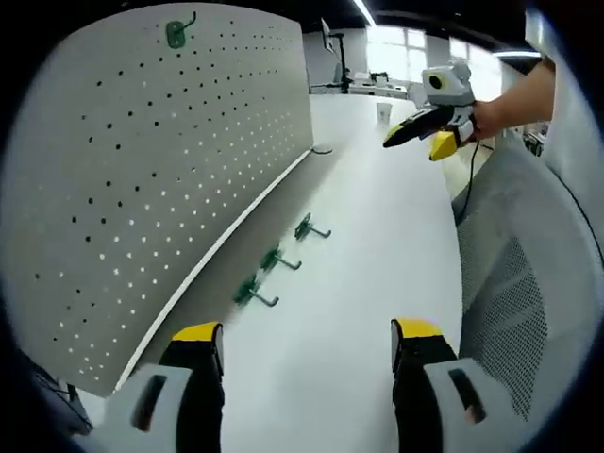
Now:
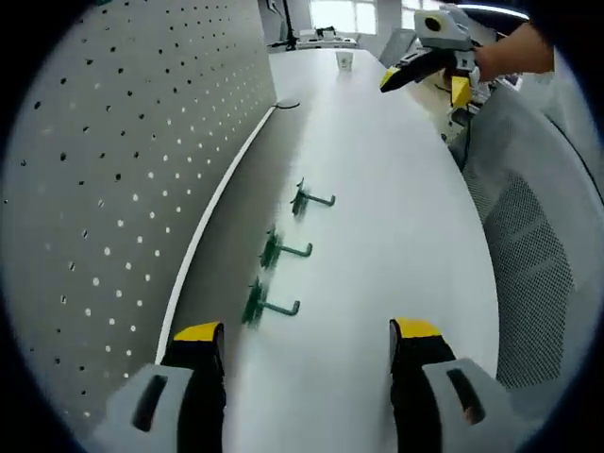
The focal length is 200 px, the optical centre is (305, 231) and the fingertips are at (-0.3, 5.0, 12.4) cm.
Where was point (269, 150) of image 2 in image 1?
[292, 190]
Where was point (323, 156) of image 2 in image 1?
[334, 199]
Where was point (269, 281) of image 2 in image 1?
[263, 279]
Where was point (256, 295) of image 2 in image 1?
[250, 285]
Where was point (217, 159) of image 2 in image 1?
[243, 193]
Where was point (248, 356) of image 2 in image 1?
[232, 326]
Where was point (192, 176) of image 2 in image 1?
[217, 204]
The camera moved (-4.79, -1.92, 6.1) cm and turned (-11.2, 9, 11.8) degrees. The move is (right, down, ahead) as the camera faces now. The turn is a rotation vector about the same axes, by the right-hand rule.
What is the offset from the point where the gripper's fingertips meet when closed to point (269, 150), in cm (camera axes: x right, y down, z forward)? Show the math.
In image 1: (292, 190)
Lens distortion: too large to triangulate
Estimated depth ≈ 29.5 cm
Right of the camera ≈ -5.7 cm
Down from the camera ≈ -12.8 cm
From the fingertips = (right, down, depth) − fingertips = (-5.7, -12.8, 29.5) − (-0.3, 5.0, 12.4) = (-5.4, -17.8, 17.1) cm
If I closed now, would that point be between the fingertips? no
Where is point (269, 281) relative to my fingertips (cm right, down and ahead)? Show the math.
In image 1: (263, 279)
Lens distortion: small
Corrected for the turn = (263, 279) rotated by (11.2, -9, -11.8) degrees = (238, 251)
Parallax in x = 238 − 269 = -31 px
Pixels from centre = 238 − 305 = -67 px
Depth = (focal length × move right − pixels from centre × move ahead) / parallax = (200 × (-4.79) − (-67) × 6.1) / (-31) = (-958 − (-408.7)) / (-31) = -549.3 / (-31) = 17.7 cm
Right of the camera ≈ -3.3 cm
Down from the camera ≈ 4.6 cm
From the fingertips = (right, down, depth) − fingertips = (-3.3, 4.6, 17.7) − (-0.3, 5.0, 12.4) = (-3.0, -0.4, 5.3) cm
If I closed now, would that point be between the fingertips? no
